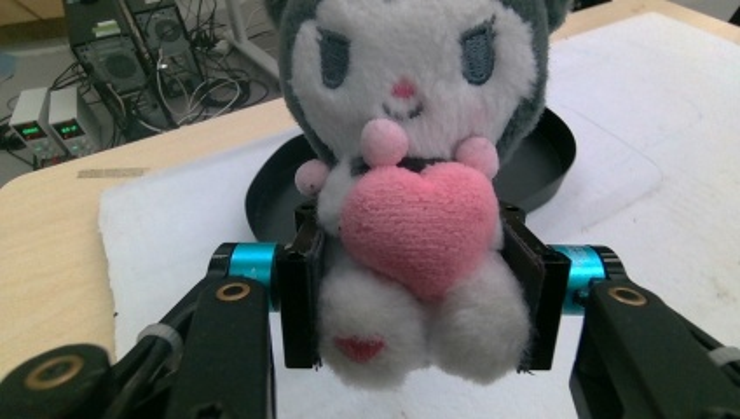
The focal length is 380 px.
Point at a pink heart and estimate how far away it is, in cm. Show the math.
Pixel: (419, 217)
Endpoints: (359, 180), (482, 255)
Size in the image = √((482 - 359)² + (255 - 180)²) = 144 px
True size ≈ 3.0 cm
Depth = focal length × true size / size in the image = 380 × 3.0 / 144 = 7.9 cm
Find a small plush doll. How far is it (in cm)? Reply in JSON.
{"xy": [414, 74], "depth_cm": 8.2}
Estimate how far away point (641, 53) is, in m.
0.499
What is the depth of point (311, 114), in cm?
9.1
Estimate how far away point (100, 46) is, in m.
1.113
